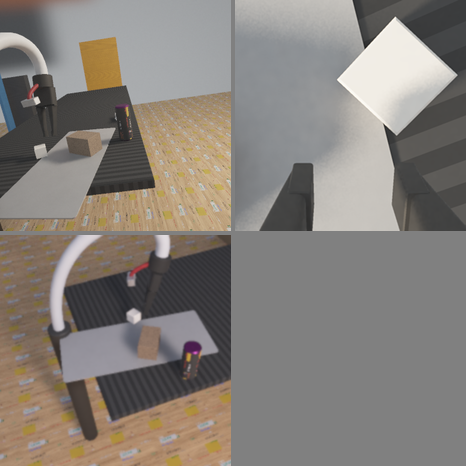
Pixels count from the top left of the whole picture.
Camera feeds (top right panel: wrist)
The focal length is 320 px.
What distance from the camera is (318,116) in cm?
18.8

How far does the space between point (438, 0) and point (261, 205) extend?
157 mm

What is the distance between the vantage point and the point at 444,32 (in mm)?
184

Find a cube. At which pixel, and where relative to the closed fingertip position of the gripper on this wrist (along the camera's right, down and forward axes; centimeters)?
[396,76], offset (2.0, -4.5, 1.6)

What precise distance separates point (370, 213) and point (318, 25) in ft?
0.374

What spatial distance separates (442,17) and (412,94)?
0.061 metres

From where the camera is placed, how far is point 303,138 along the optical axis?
0.190 meters

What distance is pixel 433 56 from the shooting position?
0.146 meters

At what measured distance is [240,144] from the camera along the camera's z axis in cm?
19.1

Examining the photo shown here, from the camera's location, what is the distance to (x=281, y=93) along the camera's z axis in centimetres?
18.7

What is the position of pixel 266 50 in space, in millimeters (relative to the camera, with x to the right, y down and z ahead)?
(-48, -38, 184)

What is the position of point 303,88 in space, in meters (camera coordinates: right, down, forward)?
(-0.027, -0.016, 0.186)

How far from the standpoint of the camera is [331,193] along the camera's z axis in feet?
0.636

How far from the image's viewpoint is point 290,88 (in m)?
0.186
